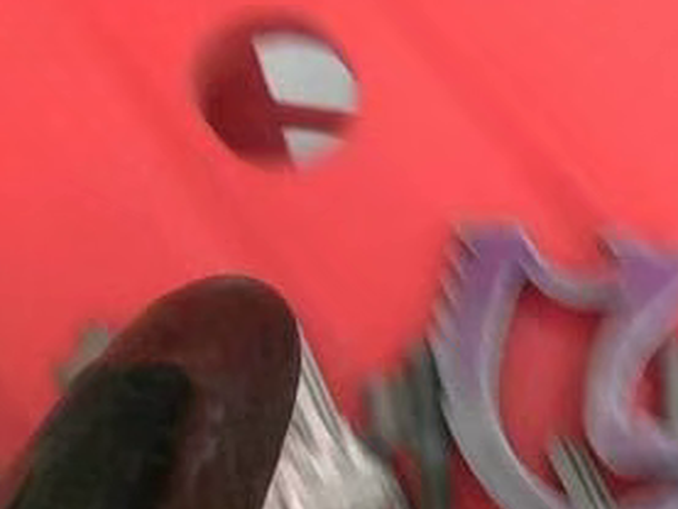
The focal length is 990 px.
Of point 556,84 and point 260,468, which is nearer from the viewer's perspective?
point 260,468

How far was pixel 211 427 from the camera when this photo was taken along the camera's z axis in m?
0.073

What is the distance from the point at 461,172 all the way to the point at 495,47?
0.086 ft

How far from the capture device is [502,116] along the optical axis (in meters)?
0.173

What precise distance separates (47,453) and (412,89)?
0.122m

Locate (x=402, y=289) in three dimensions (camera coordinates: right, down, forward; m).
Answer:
(0.011, 0.006, 0.164)

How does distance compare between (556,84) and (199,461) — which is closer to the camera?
(199,461)

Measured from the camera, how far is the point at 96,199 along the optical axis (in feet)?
0.587

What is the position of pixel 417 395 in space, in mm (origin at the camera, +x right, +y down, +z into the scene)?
(13, 23, 158)

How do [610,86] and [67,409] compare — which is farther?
[610,86]

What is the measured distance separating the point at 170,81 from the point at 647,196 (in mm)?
89

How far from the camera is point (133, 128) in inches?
7.23

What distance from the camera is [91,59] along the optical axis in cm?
19.0

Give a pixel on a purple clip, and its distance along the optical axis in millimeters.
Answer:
[569,387], 158 millimeters

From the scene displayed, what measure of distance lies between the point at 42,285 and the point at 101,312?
0.012 meters

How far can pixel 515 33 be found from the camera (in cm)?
17.9

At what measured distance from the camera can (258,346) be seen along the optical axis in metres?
0.091

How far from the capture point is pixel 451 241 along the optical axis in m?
0.166
